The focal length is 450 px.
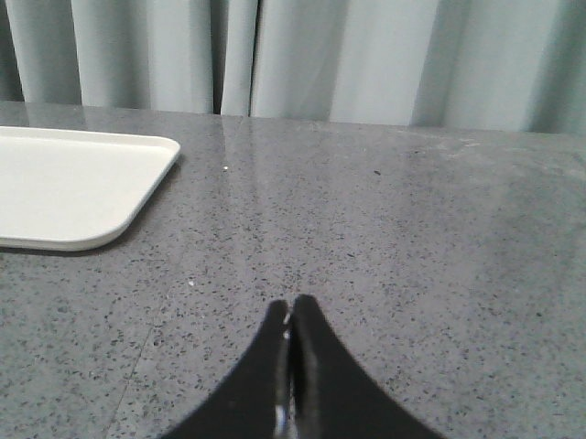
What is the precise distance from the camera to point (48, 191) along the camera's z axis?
394 mm

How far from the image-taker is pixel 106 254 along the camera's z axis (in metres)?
0.32

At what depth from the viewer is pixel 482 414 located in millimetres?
217

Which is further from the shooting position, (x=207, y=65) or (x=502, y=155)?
(x=207, y=65)

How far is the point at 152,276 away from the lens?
29.8 cm

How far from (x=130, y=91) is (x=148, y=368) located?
53.4 centimetres

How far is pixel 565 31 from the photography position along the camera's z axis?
0.60 metres

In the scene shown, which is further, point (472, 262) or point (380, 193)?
point (380, 193)

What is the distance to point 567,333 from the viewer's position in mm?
271

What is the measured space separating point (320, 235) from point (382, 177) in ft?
0.48

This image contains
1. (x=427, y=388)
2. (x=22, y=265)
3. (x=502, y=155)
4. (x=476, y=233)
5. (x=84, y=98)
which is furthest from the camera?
(x=84, y=98)

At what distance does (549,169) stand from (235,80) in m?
0.41

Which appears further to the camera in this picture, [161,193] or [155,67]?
[155,67]

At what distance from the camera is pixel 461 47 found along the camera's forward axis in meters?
0.62

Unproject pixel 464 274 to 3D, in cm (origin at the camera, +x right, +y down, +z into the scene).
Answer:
(12.4, 4.7, 32.1)

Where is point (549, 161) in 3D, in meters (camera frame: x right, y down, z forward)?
(0.313, -0.057, 0.549)

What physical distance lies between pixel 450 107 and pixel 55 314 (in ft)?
1.92

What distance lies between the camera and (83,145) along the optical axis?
0.49 m

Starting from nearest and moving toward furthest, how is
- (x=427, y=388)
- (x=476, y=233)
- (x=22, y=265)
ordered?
1. (x=427, y=388)
2. (x=22, y=265)
3. (x=476, y=233)

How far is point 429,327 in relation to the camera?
269 millimetres

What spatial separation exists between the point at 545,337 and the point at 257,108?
1.583 ft

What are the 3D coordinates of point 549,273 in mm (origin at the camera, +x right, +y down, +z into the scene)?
(188, 46, 329)

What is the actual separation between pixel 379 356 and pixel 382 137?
1.312ft
